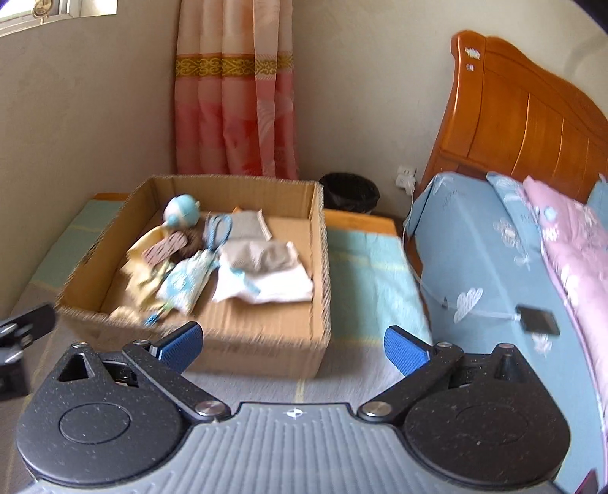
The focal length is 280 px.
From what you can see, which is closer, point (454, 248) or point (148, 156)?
point (148, 156)

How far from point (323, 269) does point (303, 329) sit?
0.067m

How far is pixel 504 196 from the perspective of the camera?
0.803 metres

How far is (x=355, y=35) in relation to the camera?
785mm

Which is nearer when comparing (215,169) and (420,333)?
(420,333)

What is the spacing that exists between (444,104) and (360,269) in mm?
1012

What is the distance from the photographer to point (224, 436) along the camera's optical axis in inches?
1.85

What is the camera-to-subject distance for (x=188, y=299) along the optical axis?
0.270 metres

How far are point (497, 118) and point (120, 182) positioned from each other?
1.240 metres

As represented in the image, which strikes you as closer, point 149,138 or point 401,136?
point 149,138

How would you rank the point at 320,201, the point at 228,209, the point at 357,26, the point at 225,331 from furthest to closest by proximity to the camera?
the point at 357,26
the point at 228,209
the point at 320,201
the point at 225,331

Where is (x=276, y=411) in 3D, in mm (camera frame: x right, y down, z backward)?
(-4, 33, -56)

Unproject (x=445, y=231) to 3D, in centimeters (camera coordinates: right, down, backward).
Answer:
(49.5, -9.5, -83.7)

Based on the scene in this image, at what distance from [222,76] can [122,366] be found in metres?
0.760

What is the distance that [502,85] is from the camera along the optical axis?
0.702m

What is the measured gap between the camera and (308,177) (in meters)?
1.223

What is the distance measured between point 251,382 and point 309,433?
22.0cm

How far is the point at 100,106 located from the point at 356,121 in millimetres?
939

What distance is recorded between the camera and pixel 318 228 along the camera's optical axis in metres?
0.316

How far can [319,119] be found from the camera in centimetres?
104.1

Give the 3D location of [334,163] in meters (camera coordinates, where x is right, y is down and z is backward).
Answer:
(0.170, -0.420, -1.173)

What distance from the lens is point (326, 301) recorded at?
0.232 meters

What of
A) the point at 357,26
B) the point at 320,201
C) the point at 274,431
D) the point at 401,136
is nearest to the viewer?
the point at 274,431
